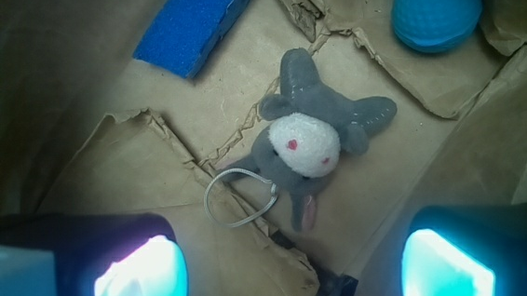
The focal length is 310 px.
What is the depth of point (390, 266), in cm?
15.1
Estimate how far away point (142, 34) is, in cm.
16.3
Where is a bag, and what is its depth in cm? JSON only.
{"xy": [399, 169], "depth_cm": 16.3}
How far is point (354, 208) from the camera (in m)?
0.163
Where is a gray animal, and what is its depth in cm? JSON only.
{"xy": [311, 136], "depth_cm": 12.5}
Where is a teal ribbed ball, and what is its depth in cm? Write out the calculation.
Position in the image: (435, 8)
Opposite edges: (392, 9), (482, 9)
Span in the image = 482 - 392 = 90 px
Real span ≈ 3.9 cm
Depth = focal length × real span / span in the image = 310 × 3.9 / 90 = 13.4 cm
